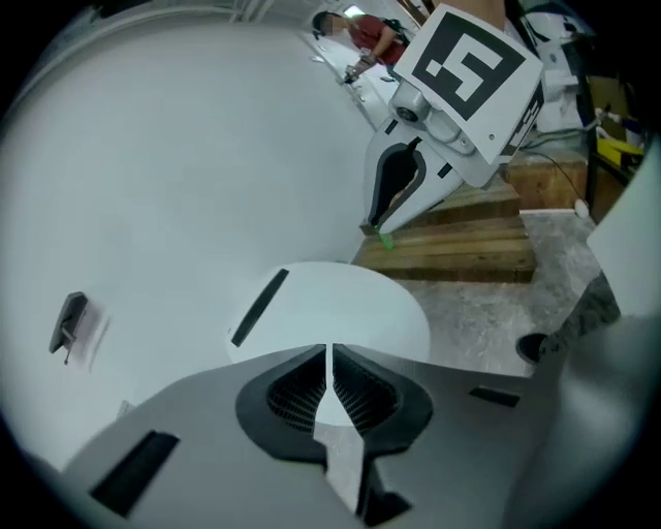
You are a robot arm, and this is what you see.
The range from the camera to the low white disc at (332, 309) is 35.1 centimetres.
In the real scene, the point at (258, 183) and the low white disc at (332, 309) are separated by 71.5 centimetres, point to point.
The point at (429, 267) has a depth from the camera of 70.8 centimetres.
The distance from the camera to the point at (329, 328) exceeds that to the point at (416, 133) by 22.5 centimetres.
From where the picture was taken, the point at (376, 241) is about 112.0 centimetres away.
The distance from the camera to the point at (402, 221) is 13.5 centimetres.
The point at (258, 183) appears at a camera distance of 69.0 centimetres.
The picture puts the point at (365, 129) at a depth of 135.9 centimetres.
